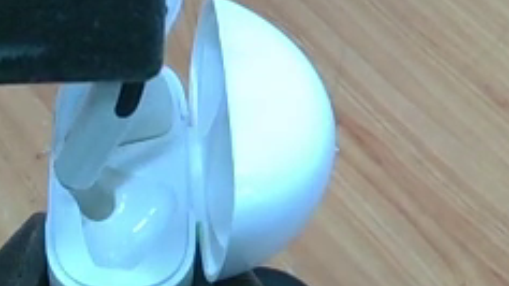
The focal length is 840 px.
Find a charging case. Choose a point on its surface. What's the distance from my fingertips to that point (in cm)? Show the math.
Where the fingertips would meet: at (125, 238), depth ≈ 14.9 cm
Charging case: at (222, 188), depth ≈ 10.6 cm
Forward = object depth - fingertip depth = 10.6 - 14.9 = -4.3 cm
Right of the fingertips ≈ 1.4 cm
Down from the fingertips ≈ -1.2 cm
Distance = √(forward² + right² + down²) = √((-4.3)² + 1.4² + (-1.2)²) = 4.7 cm
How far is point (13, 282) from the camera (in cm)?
11.0
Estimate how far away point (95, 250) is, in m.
0.111
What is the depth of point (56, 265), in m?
0.111
